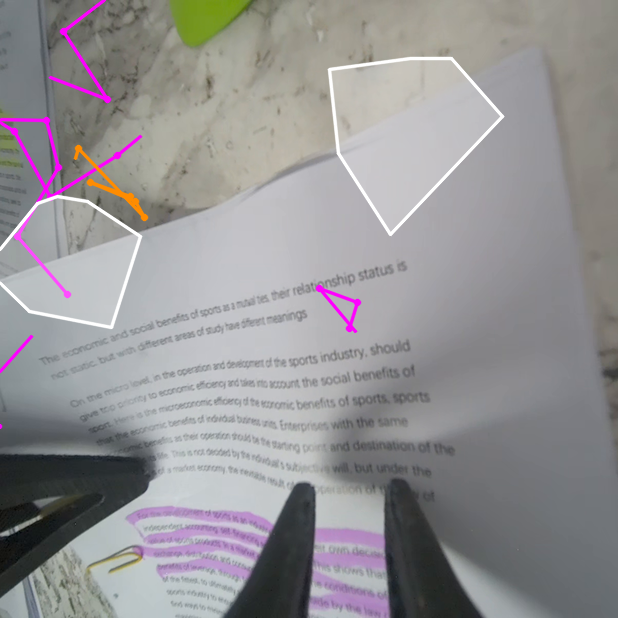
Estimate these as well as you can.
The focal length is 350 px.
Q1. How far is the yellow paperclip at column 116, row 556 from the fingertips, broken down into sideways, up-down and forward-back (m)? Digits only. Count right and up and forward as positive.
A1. -0.121, -0.105, 0.046

